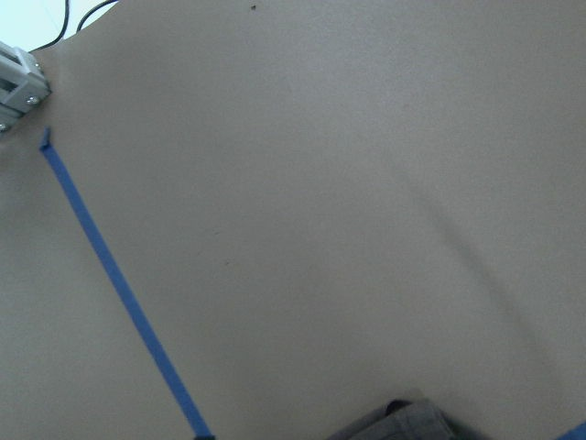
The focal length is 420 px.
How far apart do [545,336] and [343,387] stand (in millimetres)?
113

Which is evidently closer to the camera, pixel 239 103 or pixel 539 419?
pixel 539 419

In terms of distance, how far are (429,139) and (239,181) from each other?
0.123 meters

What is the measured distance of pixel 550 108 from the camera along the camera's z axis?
0.788ft

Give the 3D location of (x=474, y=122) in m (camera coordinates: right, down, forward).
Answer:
(0.106, -0.056, 0.249)

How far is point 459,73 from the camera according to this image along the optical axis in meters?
0.255

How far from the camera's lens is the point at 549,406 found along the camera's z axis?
0.222 m

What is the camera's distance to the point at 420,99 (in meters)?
0.258

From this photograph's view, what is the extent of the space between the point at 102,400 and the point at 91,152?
0.576ft

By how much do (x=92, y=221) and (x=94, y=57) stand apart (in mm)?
126

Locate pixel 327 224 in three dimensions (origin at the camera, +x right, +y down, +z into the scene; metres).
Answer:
(0.021, 0.003, 0.264)

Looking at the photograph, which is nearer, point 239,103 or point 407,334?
point 407,334

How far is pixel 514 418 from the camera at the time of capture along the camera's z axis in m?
0.226

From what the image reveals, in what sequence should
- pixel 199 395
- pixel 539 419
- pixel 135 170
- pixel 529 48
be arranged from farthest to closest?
1. pixel 135 170
2. pixel 199 395
3. pixel 529 48
4. pixel 539 419

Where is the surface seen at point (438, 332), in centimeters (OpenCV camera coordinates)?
(8.2, 6.5, 24.1)

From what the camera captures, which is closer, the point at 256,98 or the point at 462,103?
the point at 462,103

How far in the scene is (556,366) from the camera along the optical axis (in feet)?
0.728

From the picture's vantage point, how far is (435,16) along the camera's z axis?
0.863 ft

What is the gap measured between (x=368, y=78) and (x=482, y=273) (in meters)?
0.137

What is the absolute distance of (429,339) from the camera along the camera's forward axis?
0.793ft

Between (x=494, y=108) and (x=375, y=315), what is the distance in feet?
0.458

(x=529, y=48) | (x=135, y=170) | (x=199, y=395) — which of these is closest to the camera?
(x=529, y=48)

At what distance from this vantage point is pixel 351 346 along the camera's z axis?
0.252 metres
